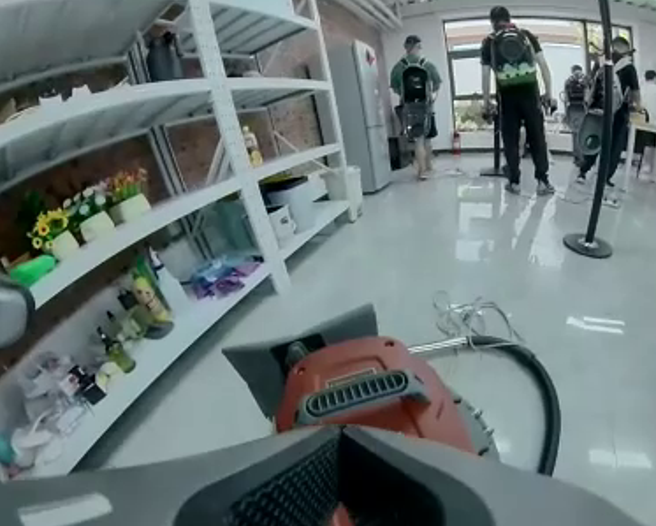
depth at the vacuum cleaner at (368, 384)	23.3 centimeters
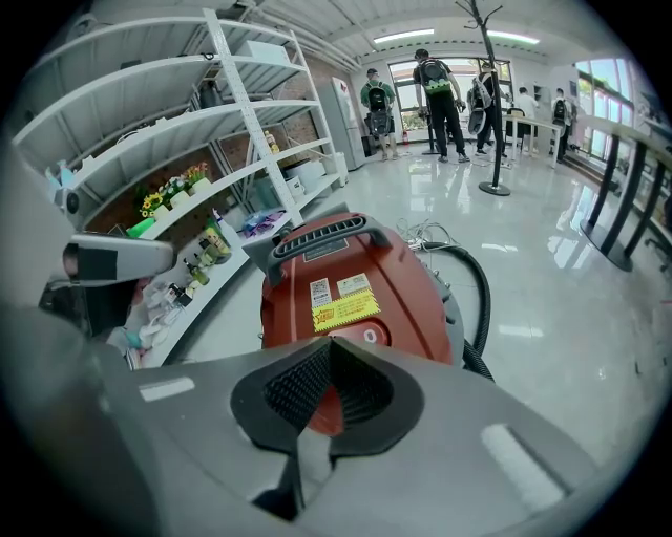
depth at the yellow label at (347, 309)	13.6 centimeters
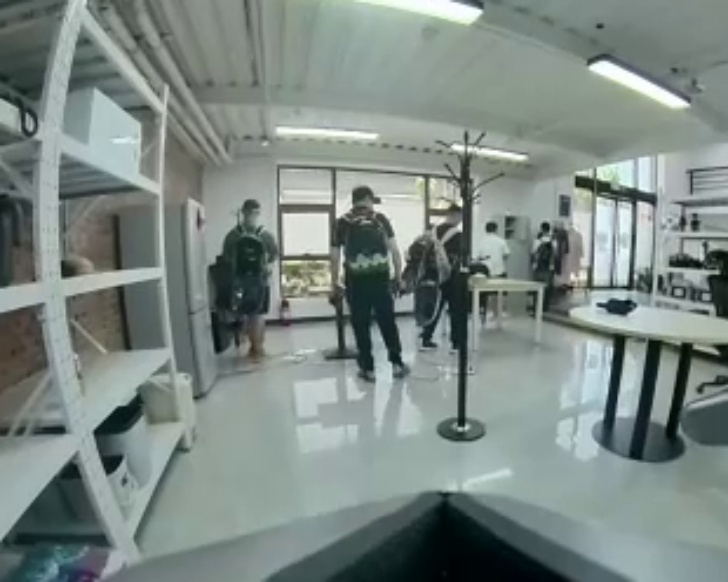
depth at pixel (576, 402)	216.3 centimeters
